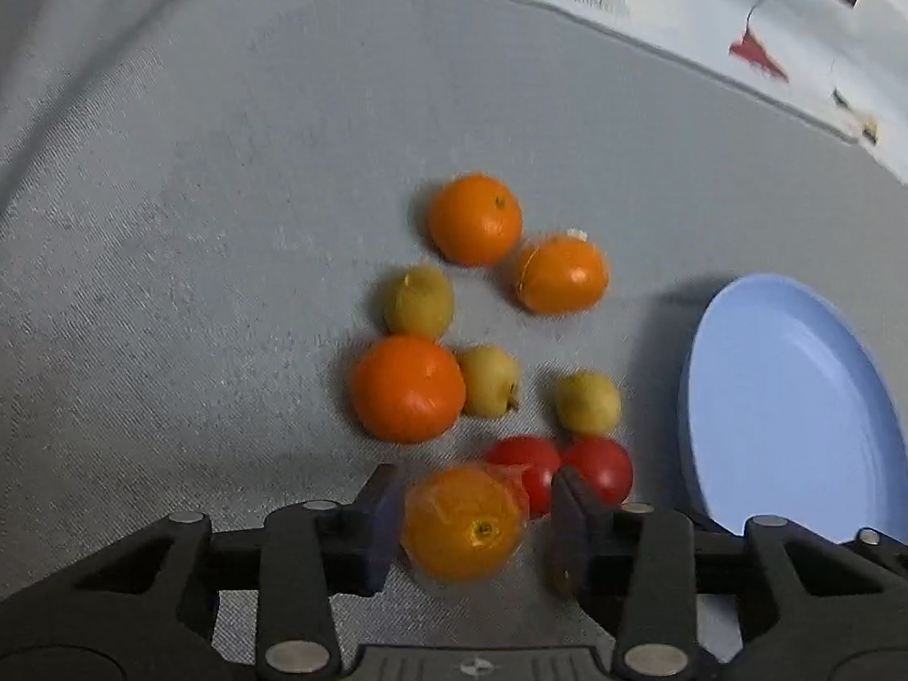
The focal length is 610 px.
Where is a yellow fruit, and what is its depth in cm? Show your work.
Pixel: (417, 299)
Opposite edges: (384, 295), (454, 306)
Apparent size = √((454 − 384)² + (306 − 295)²) = 71 px
Actual size ≈ 2.6 cm
Depth = focal length × actual size ÷ apparent size = 610 × 2.6 ÷ 71 = 22.3 cm
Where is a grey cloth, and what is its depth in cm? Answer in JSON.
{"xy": [134, 177], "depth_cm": 21.0}
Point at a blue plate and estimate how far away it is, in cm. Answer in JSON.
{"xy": [791, 429], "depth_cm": 30.7}
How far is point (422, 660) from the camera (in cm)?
6.1
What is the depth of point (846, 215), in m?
0.43
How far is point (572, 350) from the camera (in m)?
0.27
